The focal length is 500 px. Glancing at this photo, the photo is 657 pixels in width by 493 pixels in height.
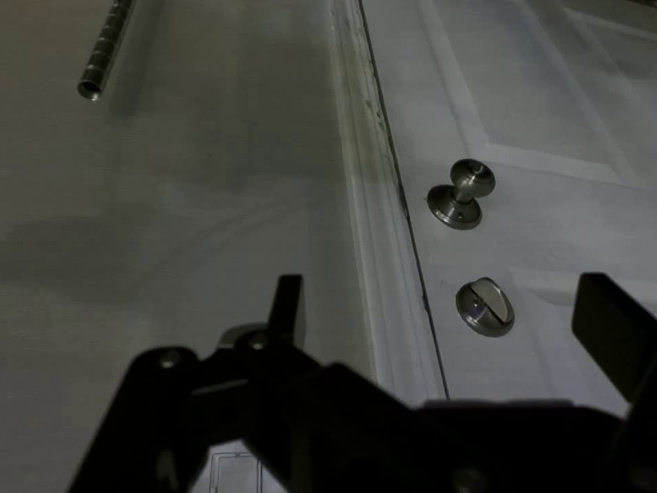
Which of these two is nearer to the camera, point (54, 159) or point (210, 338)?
point (210, 338)

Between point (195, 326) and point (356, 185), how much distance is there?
9.70 inches

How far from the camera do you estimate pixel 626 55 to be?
3.589 ft

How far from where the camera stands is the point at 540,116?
805 mm

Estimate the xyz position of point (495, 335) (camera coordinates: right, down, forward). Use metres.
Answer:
(0.166, 0.089, 0.494)

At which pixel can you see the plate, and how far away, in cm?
(236, 474), 34.3 cm

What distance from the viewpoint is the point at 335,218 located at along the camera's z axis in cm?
53.2

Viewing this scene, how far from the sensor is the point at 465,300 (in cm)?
50.5

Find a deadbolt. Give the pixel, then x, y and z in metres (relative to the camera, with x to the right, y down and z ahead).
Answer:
[485, 307], at (0.158, 0.061, 0.498)

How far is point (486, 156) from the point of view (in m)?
0.691

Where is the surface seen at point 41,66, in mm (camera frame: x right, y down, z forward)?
(-303, -191, 546)

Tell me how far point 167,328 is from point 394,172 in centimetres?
32.7

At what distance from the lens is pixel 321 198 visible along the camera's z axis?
1.792ft

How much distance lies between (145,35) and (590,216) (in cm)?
62.7

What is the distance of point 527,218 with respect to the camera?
0.630 metres

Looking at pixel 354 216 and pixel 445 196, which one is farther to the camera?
pixel 445 196

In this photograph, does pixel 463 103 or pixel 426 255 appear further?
pixel 463 103

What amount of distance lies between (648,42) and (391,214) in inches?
41.83

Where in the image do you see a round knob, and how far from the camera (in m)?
[471,179], 0.552 m

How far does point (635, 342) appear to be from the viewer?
125 mm
